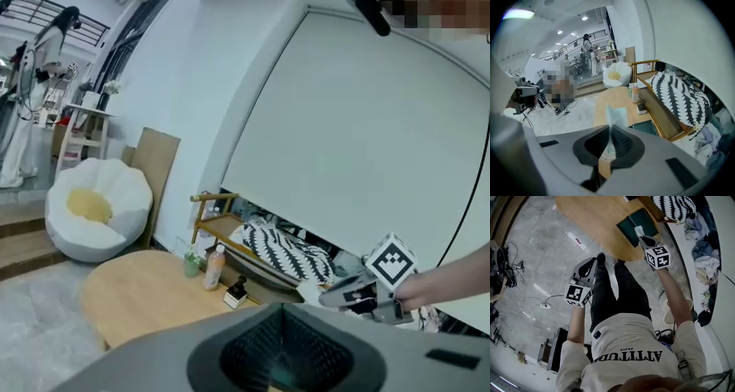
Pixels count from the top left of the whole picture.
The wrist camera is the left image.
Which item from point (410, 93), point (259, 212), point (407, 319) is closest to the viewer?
point (407, 319)

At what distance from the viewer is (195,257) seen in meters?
0.677

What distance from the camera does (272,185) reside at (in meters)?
1.172

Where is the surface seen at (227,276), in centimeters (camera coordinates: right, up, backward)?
(-11.0, -42.9, -83.1)

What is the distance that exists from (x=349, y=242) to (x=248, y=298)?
0.749 m

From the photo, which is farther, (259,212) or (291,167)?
(259,212)

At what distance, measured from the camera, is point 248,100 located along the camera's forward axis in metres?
1.203

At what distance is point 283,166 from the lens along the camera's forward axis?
1.133 metres

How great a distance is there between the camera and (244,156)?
1.282m

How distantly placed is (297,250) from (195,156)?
96.9cm

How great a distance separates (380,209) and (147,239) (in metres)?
1.917

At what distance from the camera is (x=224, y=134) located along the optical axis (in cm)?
119.3

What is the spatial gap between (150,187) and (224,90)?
1.006 meters

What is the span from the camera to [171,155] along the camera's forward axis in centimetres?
137.3

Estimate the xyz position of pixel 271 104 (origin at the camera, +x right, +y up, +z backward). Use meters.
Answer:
(0.175, 0.694, -1.179)

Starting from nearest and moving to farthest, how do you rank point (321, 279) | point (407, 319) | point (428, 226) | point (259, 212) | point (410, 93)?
point (407, 319)
point (321, 279)
point (428, 226)
point (410, 93)
point (259, 212)

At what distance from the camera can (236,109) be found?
116.4cm

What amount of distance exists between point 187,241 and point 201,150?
2.325ft

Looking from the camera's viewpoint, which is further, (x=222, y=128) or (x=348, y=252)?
(x=222, y=128)

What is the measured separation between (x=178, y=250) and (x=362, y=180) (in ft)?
4.969

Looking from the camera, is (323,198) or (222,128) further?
(222,128)

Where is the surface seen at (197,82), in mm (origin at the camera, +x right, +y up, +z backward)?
(-420, 945, -1278)

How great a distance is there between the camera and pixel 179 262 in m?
0.790
